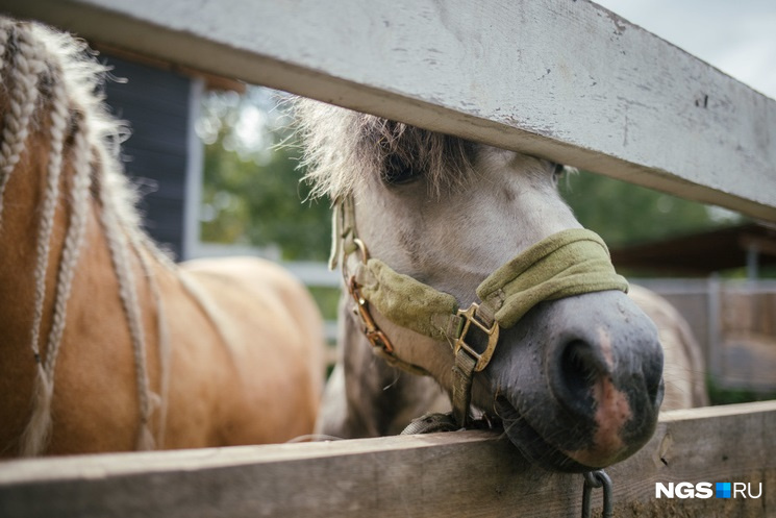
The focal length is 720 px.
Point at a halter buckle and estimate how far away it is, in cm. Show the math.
Pixel: (369, 320)
Edge pixels: (350, 277), (386, 353)
Size in pixels = sqrt((386 - 350)^2 + (353 - 277)^2) = 84 px
Actual size ≈ 7.7 cm
Depth = focal length * actual size / size in pixels = 720 * 7.7 / 84 = 66.0 cm
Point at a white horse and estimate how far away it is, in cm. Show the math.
Pixel: (461, 263)
Edge pixels: (296, 106), (633, 450)
Size in pixels = sqrt((633 - 296)^2 + (450 - 106)^2) = 482 px
Actual size ≈ 38.8 cm
Depth = focal length * actual size / size in pixels = 720 * 38.8 / 482 = 58.0 cm
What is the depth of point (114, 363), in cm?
65.2
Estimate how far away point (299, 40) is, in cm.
41.2
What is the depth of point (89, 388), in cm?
62.7
